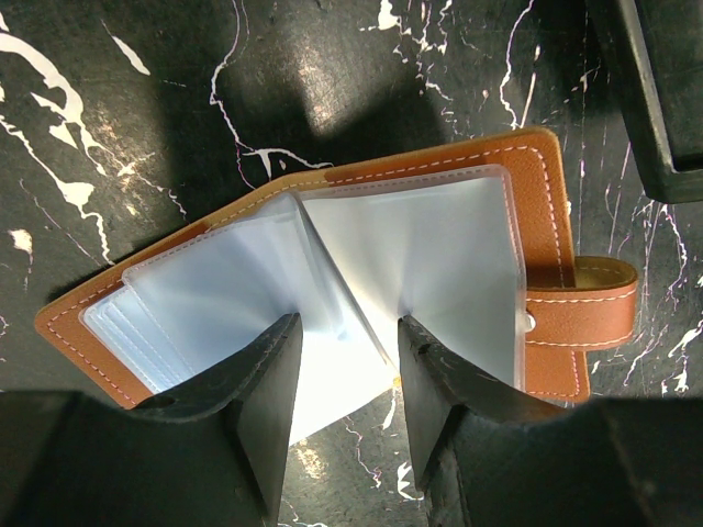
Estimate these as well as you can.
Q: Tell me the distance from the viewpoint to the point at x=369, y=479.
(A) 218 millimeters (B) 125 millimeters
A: (A)
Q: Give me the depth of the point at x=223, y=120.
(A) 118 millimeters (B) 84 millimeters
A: (A)
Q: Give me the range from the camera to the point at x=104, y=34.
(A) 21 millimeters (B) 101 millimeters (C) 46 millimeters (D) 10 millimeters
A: (B)
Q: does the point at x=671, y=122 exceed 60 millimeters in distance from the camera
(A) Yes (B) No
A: (A)
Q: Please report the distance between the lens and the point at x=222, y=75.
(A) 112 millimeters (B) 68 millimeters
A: (A)
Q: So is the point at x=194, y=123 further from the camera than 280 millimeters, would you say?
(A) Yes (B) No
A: (B)
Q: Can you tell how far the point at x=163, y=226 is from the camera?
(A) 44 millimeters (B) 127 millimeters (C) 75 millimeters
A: (B)
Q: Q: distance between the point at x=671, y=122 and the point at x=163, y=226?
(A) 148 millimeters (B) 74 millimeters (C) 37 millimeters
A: (A)
